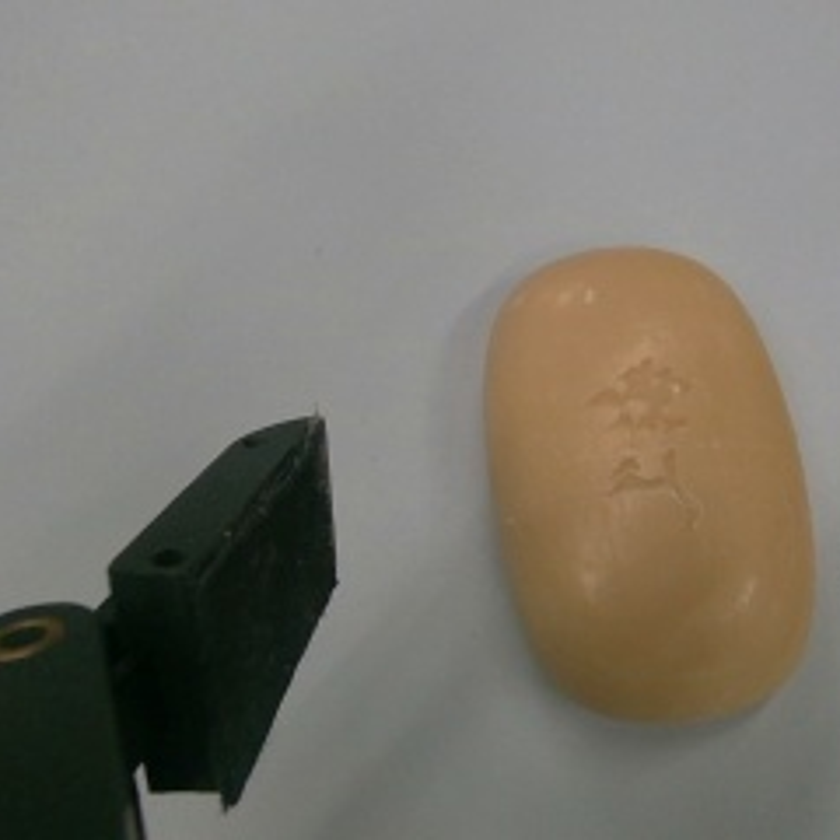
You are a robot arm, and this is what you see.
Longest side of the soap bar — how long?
Around 9 centimeters long.
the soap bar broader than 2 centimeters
yes
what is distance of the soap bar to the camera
The soap bar sits about 13 centimeters away.
